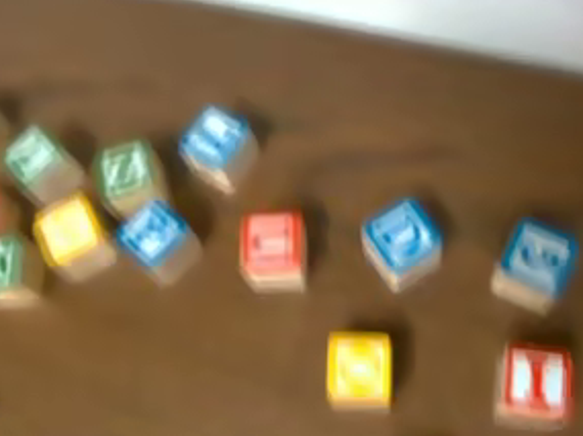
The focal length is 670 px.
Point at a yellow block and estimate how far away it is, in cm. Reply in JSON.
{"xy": [356, 349], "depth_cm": 32.2}
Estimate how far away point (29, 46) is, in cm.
43.3
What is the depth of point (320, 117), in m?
0.389
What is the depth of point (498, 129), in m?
0.371
